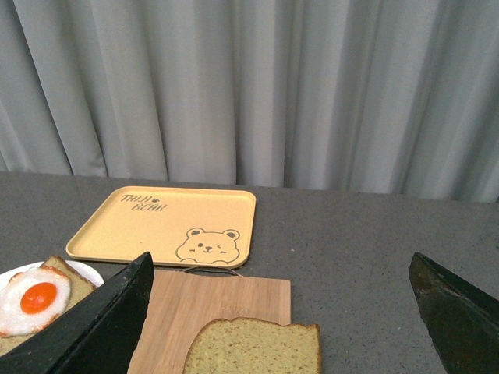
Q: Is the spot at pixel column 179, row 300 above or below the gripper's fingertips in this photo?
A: Below
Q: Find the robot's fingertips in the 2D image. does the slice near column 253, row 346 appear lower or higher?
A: Lower
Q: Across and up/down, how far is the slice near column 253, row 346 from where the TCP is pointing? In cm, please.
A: Left by 0.4 centimeters, down by 25.8 centimeters
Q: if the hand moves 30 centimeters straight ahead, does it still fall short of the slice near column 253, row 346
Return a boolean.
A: False
